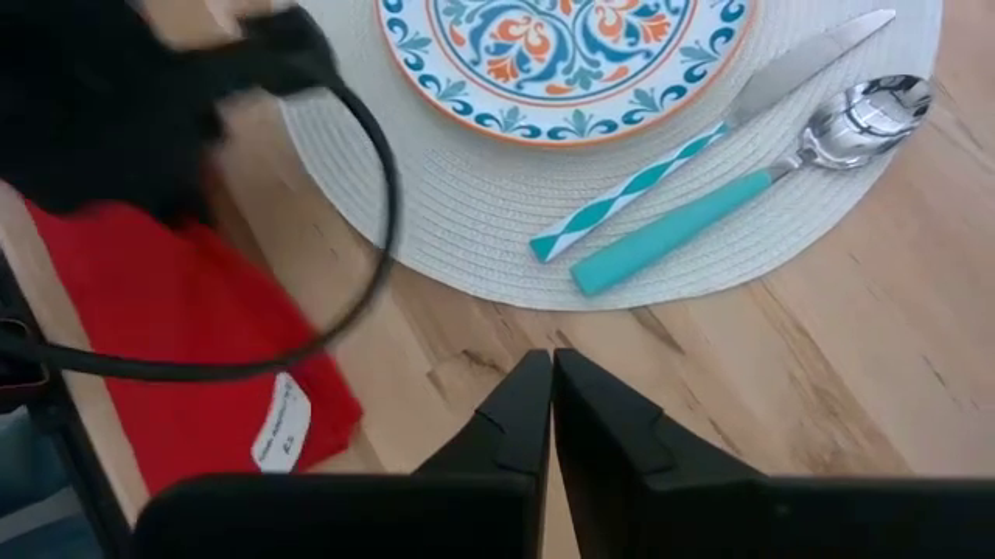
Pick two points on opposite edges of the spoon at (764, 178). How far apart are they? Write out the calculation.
Physical span ≈ 19.3 cm
Edges: (579, 285), (929, 85)
Span in the image = sqrt((929 - 579)^2 + (285 - 85)^2) = 403 px
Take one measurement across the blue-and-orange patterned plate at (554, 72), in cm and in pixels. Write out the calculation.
Physical span ≈ 16.2 cm
Edges: (404, 72), (720, 72)
Span in the image = 720 - 404 = 316 px
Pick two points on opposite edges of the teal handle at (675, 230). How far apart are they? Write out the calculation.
Physical span ≈ 11.3 cm
Edges: (576, 284), (773, 177)
Span in the image = sqrt((773 - 576)^2 + (284 - 177)^2) = 224 px
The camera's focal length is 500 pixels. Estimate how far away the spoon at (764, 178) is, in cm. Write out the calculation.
Distance = focal length * physical span / span in the image = 500 * 19.3 / 403 = 23.9 cm
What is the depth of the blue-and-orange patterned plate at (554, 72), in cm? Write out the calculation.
Distance = focal length * physical span / span in the image = 500 * 16.2 / 316 = 25.6 cm
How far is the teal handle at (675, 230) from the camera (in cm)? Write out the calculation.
Distance = focal length * physical span / span in the image = 500 * 11.3 / 224 = 25.2 cm
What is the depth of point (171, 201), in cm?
24.6
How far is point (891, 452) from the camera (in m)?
0.24
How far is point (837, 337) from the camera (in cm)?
24.7
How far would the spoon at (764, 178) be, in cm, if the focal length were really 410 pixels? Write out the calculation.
Distance = focal length * physical span / span in the image = 410 * 19.3 / 403 = 19.6 cm
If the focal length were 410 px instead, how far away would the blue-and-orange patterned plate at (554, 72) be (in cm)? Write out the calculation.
Distance = focal length * physical span / span in the image = 410 * 16.2 / 316 = 21.0 cm
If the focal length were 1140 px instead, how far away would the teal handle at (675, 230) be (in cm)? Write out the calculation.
Distance = focal length * physical span / span in the image = 1140 * 11.3 / 224 = 57.5 cm
